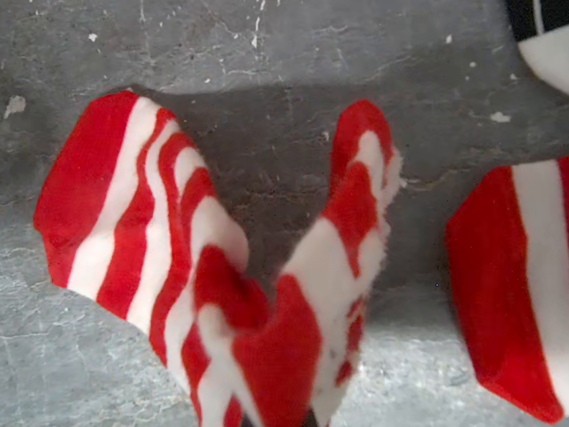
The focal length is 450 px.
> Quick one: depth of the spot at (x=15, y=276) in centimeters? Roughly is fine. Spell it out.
twenty centimetres
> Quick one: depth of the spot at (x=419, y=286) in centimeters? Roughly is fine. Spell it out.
seventeen centimetres
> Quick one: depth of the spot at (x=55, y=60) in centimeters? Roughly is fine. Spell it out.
nineteen centimetres
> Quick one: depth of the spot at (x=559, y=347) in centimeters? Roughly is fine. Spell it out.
sixteen centimetres
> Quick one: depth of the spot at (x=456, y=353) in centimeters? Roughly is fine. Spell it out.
seventeen centimetres
